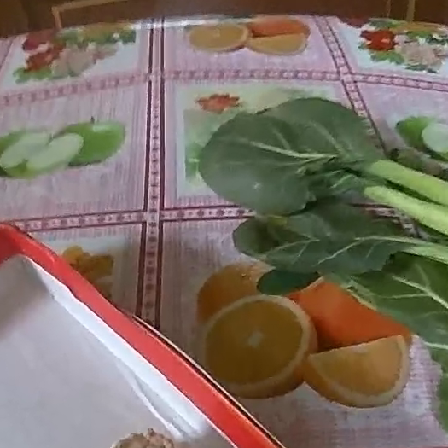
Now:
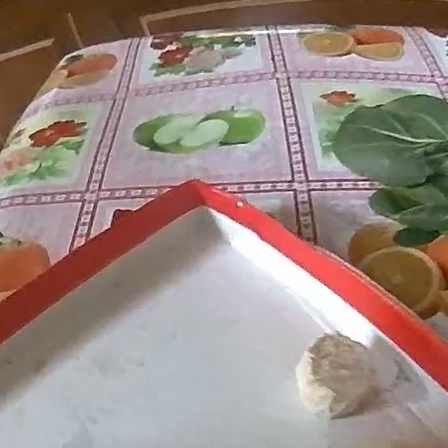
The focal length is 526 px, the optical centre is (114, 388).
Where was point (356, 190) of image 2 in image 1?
[220, 220]
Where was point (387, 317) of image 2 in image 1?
[213, 408]
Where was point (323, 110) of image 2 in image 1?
[197, 119]
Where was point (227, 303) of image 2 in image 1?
[39, 377]
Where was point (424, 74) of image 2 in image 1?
[328, 71]
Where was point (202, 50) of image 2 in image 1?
[74, 50]
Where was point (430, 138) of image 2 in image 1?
[319, 153]
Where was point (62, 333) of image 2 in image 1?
out of view
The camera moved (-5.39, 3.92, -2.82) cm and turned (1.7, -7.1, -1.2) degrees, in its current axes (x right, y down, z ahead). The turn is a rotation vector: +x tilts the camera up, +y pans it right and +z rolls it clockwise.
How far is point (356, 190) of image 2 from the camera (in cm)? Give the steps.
Same point in image 1: (220, 220)
Lens distortion: too large to triangulate
Depth ≈ 24.7 cm
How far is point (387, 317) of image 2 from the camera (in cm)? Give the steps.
Same point in image 1: (213, 408)
Lens distortion: too large to triangulate
Depth ≈ 17.8 cm
